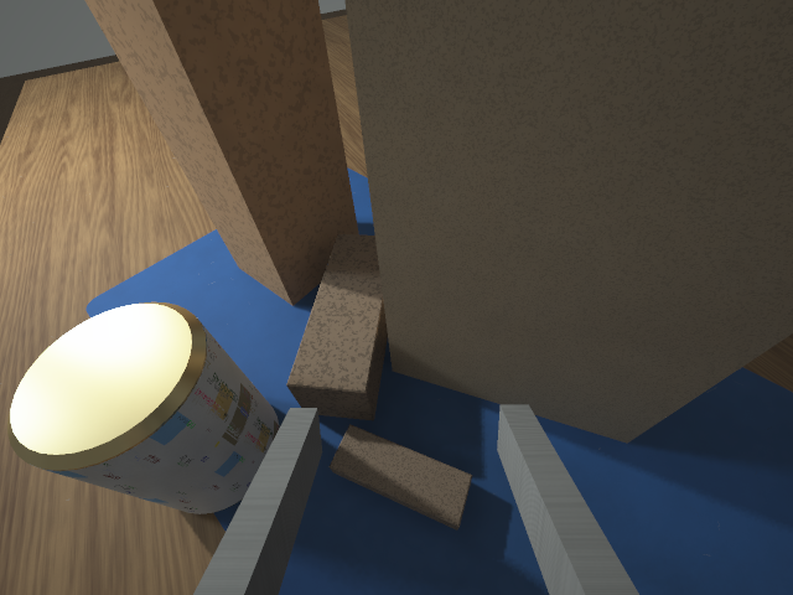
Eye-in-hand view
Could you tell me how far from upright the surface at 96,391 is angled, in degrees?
About 90 deg.
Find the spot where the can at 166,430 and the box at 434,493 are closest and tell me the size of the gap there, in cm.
About 3.7 cm.
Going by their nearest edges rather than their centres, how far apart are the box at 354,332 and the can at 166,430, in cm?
About 1.7 cm.
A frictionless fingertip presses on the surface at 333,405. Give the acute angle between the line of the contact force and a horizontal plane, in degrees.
About 0 deg.
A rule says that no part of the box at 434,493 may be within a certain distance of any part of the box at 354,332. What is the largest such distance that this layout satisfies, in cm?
About 0.8 cm.
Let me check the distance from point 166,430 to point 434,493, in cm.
About 13.5 cm.
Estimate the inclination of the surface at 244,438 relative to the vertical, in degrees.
About 0 deg.
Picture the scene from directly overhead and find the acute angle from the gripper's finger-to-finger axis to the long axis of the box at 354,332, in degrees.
About 83 deg.
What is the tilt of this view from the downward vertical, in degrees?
About 39 deg.
